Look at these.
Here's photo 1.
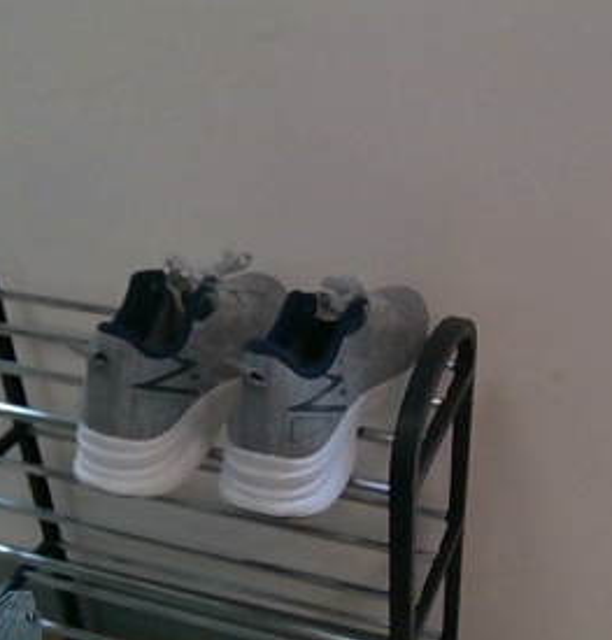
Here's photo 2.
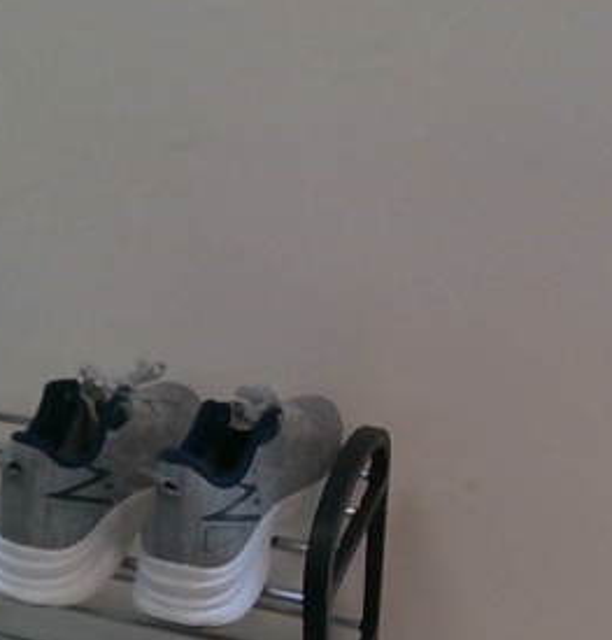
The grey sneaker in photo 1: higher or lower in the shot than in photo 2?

higher

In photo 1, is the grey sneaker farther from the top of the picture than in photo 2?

no

